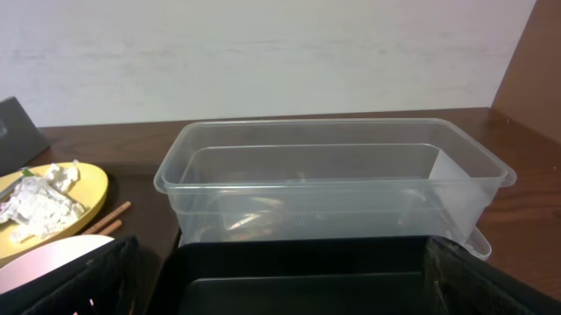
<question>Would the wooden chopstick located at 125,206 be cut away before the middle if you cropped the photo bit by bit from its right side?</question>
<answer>no</answer>
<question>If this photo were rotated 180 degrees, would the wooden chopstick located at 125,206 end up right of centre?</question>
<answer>yes</answer>
